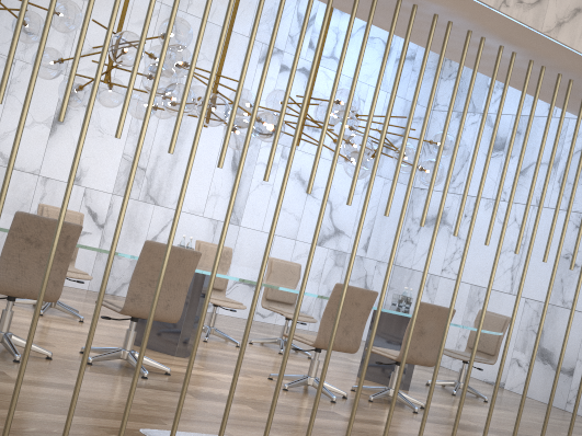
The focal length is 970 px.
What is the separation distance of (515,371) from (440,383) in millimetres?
2165

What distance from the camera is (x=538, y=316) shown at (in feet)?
42.3

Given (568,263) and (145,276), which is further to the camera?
(568,263)

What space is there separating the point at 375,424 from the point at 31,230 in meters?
3.08

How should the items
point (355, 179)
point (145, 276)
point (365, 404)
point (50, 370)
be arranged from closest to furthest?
point (355, 179), point (50, 370), point (145, 276), point (365, 404)

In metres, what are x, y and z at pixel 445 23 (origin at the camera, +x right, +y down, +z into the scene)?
(0.78, -0.98, 4.91)

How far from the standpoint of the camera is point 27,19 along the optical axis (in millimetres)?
8073

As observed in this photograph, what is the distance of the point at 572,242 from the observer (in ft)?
41.7

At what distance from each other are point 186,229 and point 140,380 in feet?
19.7

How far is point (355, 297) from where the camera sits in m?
8.27

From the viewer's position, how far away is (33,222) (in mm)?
6504

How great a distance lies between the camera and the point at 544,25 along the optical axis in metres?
4.64

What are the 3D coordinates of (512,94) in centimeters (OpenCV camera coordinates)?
(319, -178, 1404)

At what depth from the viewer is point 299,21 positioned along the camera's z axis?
13.5 m

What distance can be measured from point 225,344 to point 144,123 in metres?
6.73

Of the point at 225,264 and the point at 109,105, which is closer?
the point at 109,105

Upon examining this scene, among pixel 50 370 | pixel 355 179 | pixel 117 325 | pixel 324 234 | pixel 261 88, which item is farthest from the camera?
pixel 324 234

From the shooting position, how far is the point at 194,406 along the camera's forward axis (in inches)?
257

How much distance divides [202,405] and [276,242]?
7242 mm

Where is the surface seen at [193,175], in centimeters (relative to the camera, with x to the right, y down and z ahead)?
(-129, -56, 1287)

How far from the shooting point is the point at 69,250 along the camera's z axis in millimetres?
6725

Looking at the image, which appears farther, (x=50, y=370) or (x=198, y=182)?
(x=198, y=182)

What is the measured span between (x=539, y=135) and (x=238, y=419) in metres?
8.33
